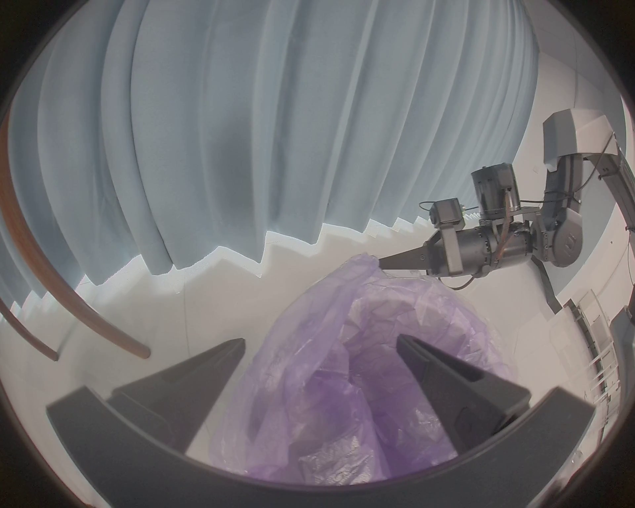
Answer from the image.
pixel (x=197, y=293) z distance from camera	35.5 centimeters.
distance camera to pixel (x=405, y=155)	52.1 centimeters.
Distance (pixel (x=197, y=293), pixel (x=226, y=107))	39.8 centimeters.
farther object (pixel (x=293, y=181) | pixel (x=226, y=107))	Pixel (x=293, y=181).
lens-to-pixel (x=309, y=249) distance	55.7 centimeters.
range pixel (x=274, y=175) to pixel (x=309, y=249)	25.2 centimeters.
